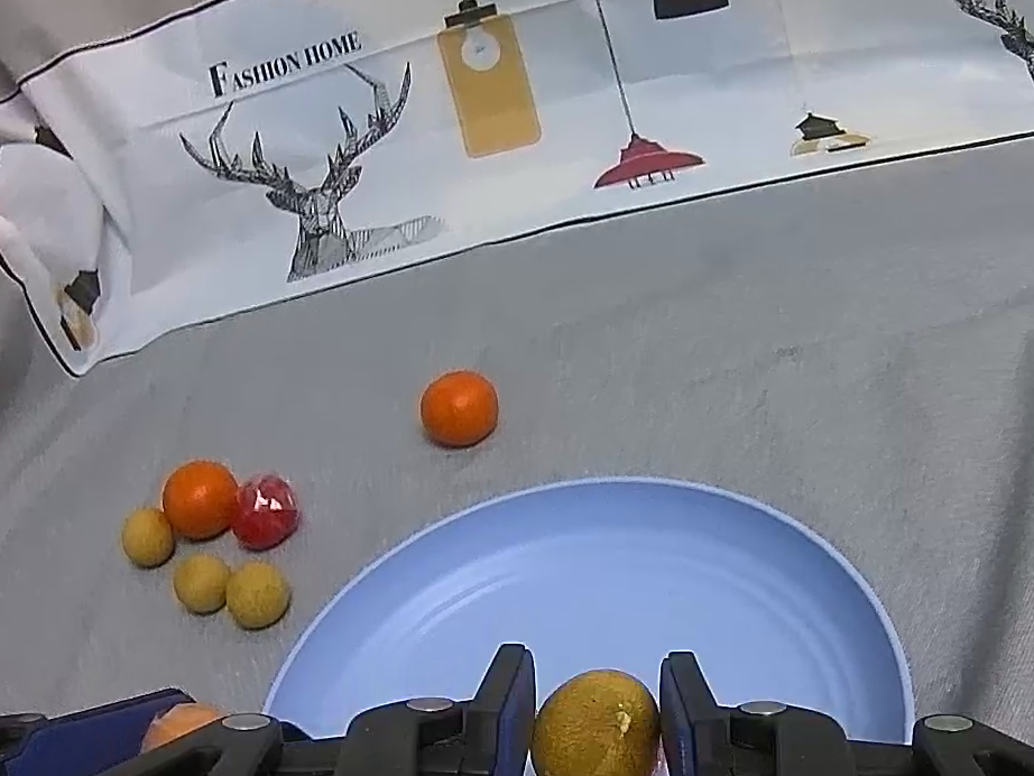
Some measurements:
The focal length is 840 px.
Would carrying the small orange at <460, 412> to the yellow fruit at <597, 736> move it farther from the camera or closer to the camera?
closer

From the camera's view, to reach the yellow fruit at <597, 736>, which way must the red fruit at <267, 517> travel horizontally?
right

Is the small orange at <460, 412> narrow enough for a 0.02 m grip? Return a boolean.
false

